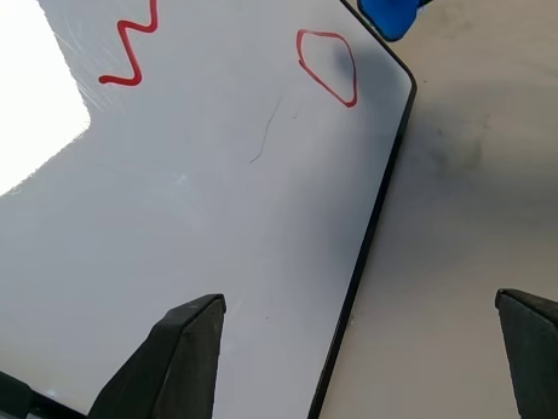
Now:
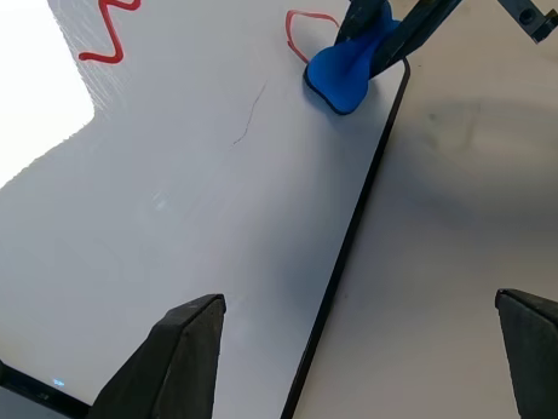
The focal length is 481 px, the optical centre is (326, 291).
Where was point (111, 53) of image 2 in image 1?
[130, 76]
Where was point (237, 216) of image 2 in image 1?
[255, 233]
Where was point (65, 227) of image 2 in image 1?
[89, 247]
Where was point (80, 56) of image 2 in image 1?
[100, 79]
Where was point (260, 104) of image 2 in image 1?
[275, 121]
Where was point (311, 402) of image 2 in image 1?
out of view
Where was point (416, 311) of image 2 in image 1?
[433, 326]
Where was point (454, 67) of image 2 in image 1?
[460, 81]
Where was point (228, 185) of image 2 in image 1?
[245, 203]
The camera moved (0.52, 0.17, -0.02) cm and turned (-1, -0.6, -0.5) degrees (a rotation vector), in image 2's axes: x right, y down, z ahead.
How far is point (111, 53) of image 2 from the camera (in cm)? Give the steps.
In image 1: (130, 76)
Lens distortion: small
Without the rotation = (130, 76) rotated by (1, 0.6, 0.5) degrees = (136, 65)
Parallax in x = 136 - 111 = 25 px
Pixels from centre = 136 - 326 = -190 px
Depth = (focal length · move right - pixels from centre · move ahead) / parallax = (481 · 0.52 - (-190) · (-0.02)) / 25 = (250.12 - 3.8) / 25 = 246.32 / 25 = 9.9 cm
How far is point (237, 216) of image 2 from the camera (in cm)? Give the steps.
In image 1: (255, 233)
Lens distortion: small
Without the rotation = (255, 233) rotated by (1, 0.6, 0.5) degrees = (261, 224)
Parallax in x = 261 - 237 = 24 px
Pixels from centre = 261 - 326 = -65 px
Depth = (focal length · move right - pixels from centre · move ahead) / parallax = (481 · 0.52 - (-65) · (-0.02)) / 24 = (250.12 - 1.3) / 24 = 248.82 / 24 = 10.4 cm
